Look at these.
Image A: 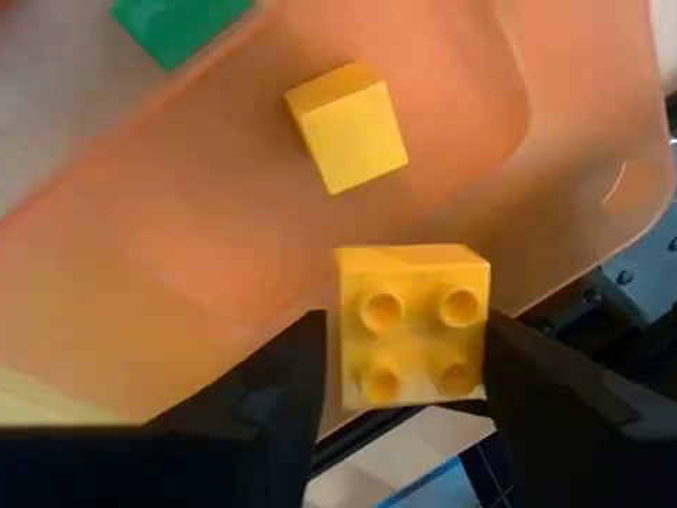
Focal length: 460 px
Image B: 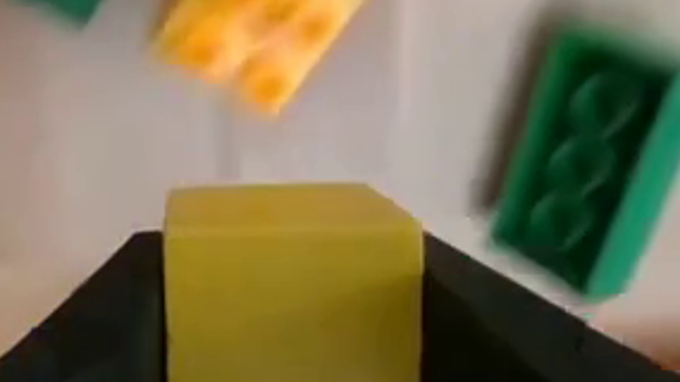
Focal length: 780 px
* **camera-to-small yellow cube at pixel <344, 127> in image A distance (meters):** 0.143
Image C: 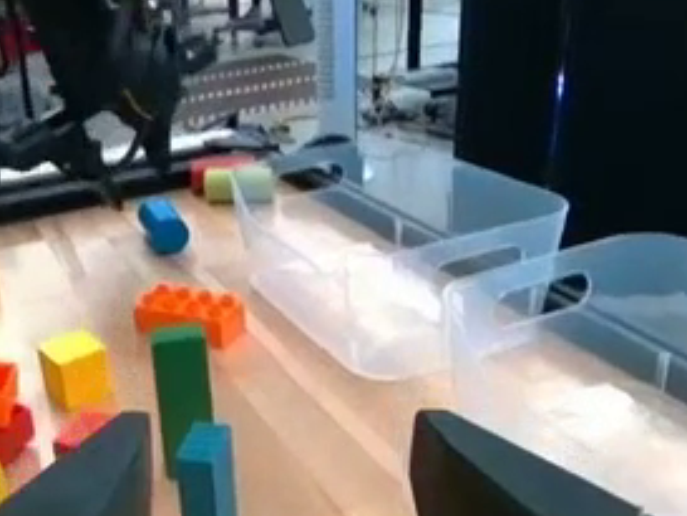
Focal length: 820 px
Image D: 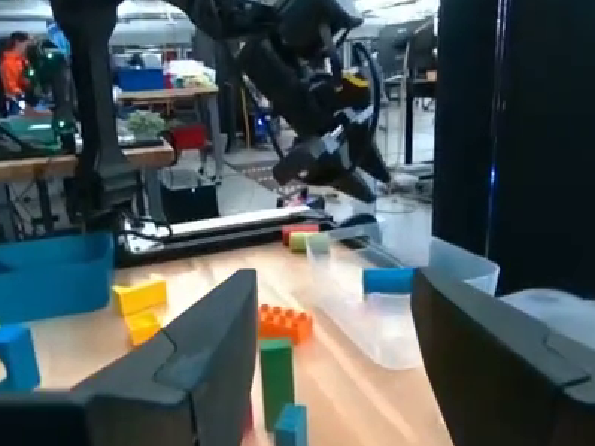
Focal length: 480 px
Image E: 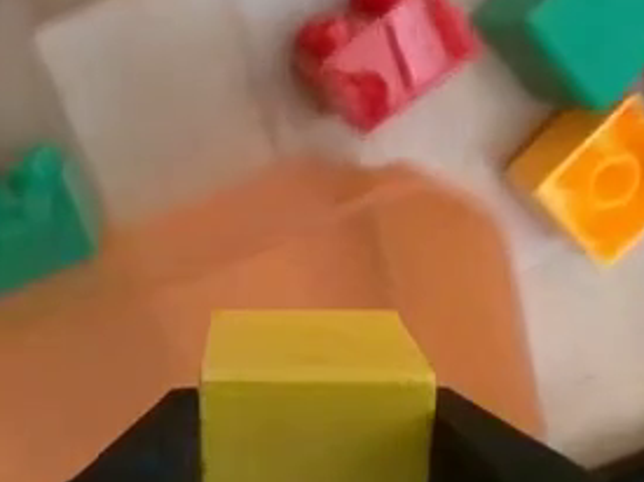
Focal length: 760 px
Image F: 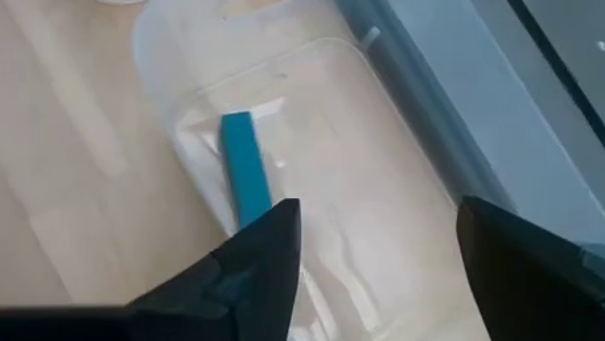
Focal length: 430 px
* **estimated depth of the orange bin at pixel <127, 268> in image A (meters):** 0.196
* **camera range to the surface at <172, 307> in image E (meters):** 0.207
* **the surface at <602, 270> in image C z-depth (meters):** 0.445
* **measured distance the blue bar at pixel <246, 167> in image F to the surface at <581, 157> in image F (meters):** 1.625
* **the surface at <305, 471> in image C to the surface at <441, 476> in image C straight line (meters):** 0.301
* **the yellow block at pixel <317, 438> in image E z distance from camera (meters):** 0.093
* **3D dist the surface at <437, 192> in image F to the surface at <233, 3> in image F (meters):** 0.161
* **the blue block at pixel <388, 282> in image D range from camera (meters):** 0.600
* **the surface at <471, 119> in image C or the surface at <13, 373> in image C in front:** surface at <13, 373> in image C
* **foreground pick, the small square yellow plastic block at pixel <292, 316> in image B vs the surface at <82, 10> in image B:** small square yellow plastic block at pixel <292, 316> in image B
